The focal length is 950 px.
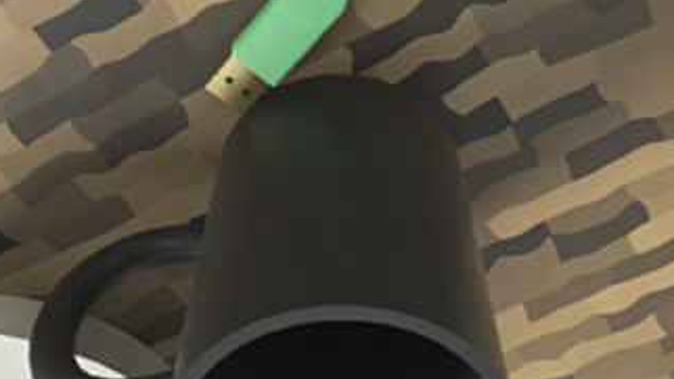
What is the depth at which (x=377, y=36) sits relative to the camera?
0.238 meters

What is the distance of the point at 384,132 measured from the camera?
0.219m

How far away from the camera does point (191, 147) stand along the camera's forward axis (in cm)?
25.4

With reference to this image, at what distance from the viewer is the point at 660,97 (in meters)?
0.247

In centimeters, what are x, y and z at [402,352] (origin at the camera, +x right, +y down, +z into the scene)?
(1.7, 4.1, 23.9)

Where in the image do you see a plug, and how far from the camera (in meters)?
(281, 32), 0.229 meters

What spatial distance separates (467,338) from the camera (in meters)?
0.167

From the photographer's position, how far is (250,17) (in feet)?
0.773

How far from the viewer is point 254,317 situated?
164 millimetres

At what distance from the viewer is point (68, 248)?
270 mm

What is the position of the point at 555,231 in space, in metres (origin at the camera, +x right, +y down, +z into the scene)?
(0.062, 0.012, 0.268)
